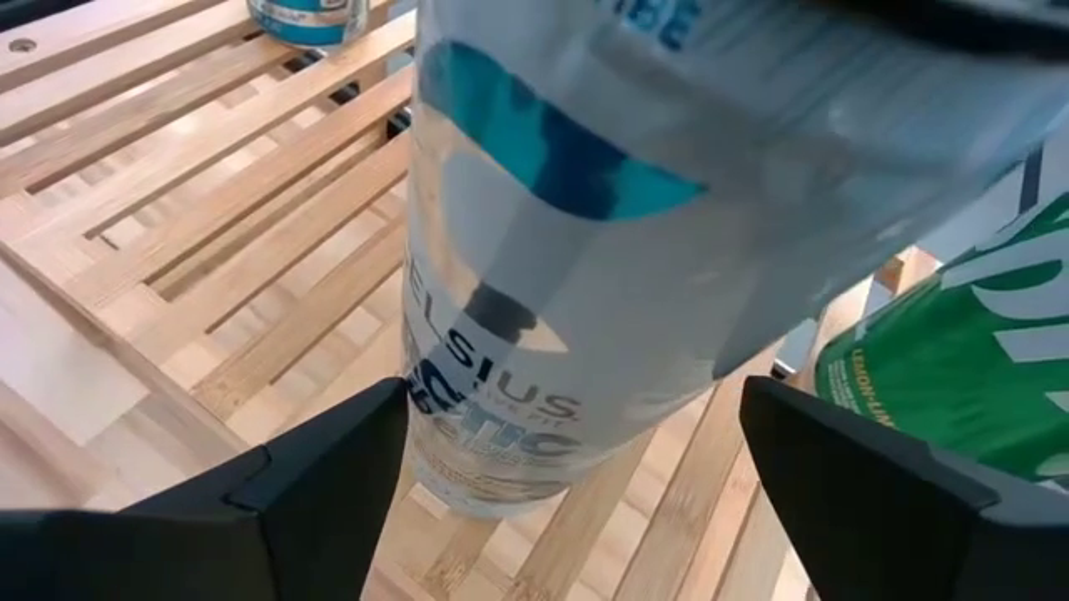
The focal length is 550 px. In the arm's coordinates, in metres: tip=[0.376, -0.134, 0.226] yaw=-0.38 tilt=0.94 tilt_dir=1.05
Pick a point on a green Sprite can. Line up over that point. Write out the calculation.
Green Sprite can: at (947, 368)
Where the gripper would land: (523, 487)
Gap right in the picture ~ 0.108 m
Gap up in the picture ~ 0.023 m
Picture right, in the arm's axes = (cos(yaw), sin(yaw)) = (cos(-0.38), sin(-0.38)) = (0.929, -0.371)
Picture up, in the arm's axes = (-sin(yaw), cos(yaw)) = (0.371, 0.929)
Move = gap right * picture right + gap up * picture up = 0.108 * (0.929, -0.371) + 0.023 * (0.371, 0.929) = (0.109, -0.019) m
Target = tip + move = (0.376, -0.134) + (0.109, -0.019) = (0.485, -0.153) m
Length of the move = sqrt(0.109**2 + (-0.019)**2) = 0.111 m
Already lined up (within 0.02 m)? 0.111 >= 0.02, so no
